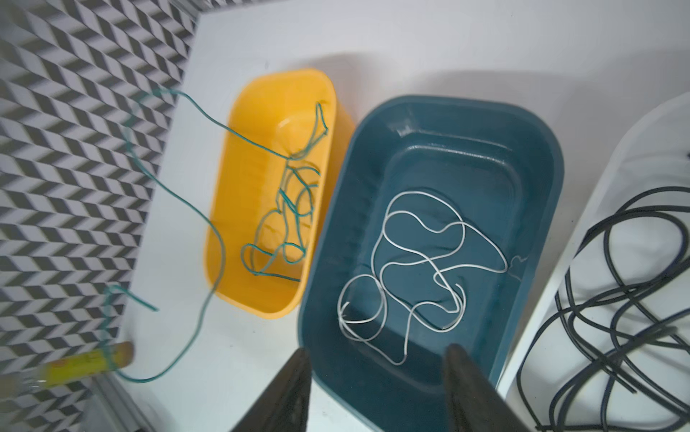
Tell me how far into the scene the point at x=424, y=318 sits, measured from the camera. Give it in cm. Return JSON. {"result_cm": 22.8}
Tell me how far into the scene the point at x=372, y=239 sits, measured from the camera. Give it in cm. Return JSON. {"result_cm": 26.2}
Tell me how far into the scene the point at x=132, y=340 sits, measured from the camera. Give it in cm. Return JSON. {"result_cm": 46.8}
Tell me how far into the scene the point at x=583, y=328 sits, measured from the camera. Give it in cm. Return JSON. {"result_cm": 17.6}
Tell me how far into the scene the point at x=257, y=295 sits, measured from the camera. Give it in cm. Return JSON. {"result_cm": 27.8}
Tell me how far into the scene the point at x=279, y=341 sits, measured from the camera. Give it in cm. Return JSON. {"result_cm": 30.9}
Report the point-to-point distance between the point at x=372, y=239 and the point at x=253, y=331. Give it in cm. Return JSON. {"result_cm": 21.8}
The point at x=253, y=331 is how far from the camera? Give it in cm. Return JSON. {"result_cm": 33.3}
